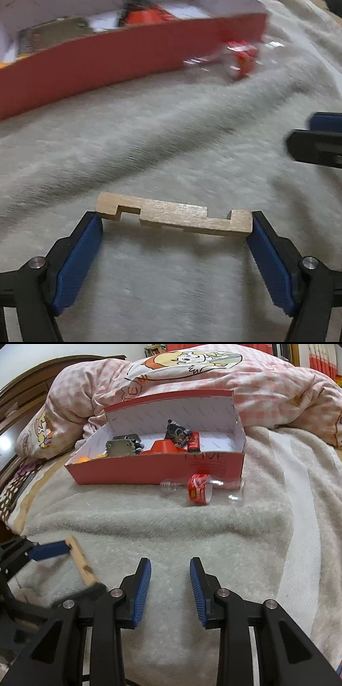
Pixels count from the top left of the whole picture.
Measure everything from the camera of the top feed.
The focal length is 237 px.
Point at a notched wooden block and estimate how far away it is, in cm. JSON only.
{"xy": [173, 216], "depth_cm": 10.6}
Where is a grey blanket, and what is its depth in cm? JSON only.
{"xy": [129, 139], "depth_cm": 14.2}
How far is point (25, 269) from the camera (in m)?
0.065
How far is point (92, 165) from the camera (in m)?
0.132
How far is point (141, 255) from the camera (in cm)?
11.7
